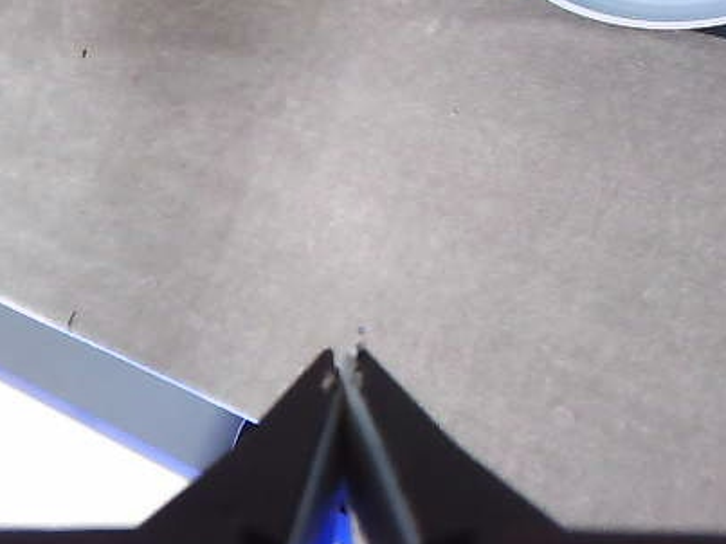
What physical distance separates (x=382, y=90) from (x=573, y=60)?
0.09 m

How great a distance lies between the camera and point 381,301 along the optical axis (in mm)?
388

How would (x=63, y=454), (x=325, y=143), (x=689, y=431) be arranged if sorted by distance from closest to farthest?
(x=689, y=431), (x=325, y=143), (x=63, y=454)

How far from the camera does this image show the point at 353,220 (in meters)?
0.40

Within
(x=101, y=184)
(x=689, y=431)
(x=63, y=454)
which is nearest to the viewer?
(x=689, y=431)

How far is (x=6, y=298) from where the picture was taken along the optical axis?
466mm

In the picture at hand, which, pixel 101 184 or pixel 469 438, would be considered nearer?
pixel 469 438

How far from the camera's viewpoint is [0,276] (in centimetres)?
47.0

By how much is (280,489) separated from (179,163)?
373 mm

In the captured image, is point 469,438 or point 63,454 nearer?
point 469,438

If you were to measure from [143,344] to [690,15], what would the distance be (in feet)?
1.01

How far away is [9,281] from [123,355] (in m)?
0.09

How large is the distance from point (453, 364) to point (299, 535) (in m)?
0.29

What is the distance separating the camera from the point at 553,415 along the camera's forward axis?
355 mm

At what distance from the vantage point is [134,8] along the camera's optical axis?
0.47 metres

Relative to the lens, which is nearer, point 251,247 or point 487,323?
point 487,323

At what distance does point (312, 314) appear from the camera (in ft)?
1.31

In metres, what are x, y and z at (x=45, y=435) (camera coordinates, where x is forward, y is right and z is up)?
(0.499, -0.192, -0.099)

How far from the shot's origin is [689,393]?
338 mm

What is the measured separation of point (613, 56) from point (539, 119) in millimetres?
43

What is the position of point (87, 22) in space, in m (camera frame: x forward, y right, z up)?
(0.475, -0.165, 0.150)

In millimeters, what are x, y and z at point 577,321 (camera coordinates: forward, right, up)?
(357, 93, -21)

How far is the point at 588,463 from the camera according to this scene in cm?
34.8
